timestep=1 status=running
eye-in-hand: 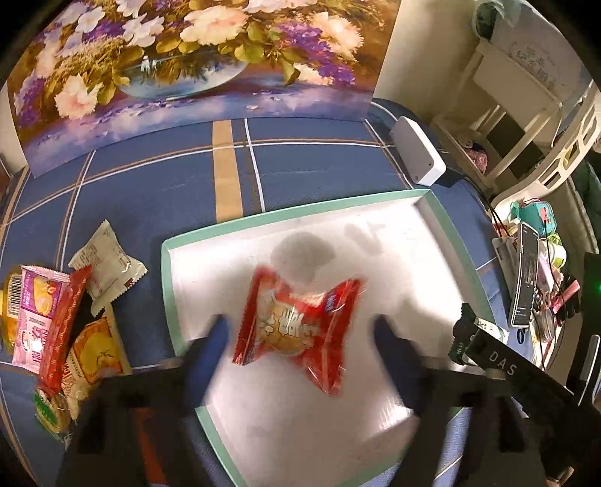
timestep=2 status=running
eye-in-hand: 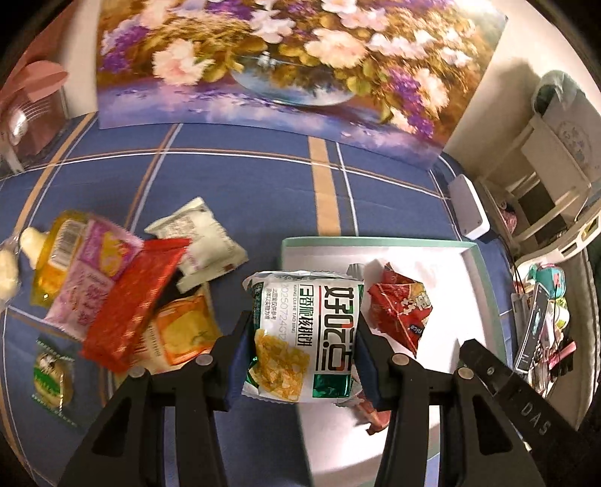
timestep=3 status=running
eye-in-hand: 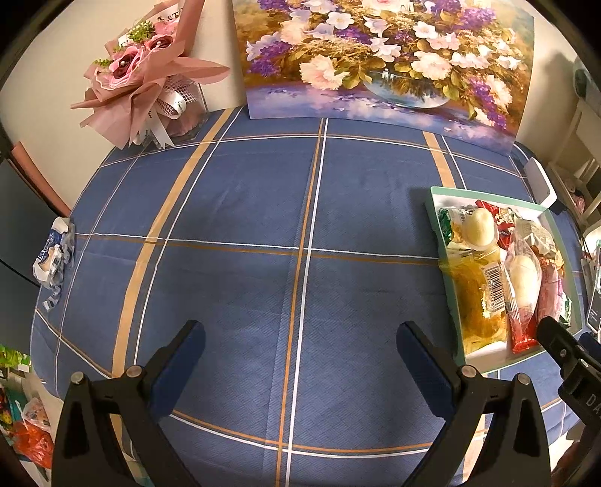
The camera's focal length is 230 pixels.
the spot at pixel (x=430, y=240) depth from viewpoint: 25.1 cm
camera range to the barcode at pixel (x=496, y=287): 15.2 cm
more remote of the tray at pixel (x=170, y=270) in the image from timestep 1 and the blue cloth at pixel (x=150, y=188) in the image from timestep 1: the blue cloth
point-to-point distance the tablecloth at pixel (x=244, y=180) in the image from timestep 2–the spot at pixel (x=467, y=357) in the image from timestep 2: 26.7 cm
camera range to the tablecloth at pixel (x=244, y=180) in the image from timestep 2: 24.2 cm
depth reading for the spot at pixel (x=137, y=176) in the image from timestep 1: 20.5 cm
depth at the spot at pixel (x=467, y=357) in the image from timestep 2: 11.8 cm
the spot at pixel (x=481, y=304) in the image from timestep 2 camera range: 25.2 cm
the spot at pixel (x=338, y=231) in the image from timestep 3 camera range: 26.7 cm
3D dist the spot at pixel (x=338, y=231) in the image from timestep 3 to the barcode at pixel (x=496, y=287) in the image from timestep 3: 18.4 cm
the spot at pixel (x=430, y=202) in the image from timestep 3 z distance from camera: 25.1 cm
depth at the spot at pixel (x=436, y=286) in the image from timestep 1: 22.1 cm
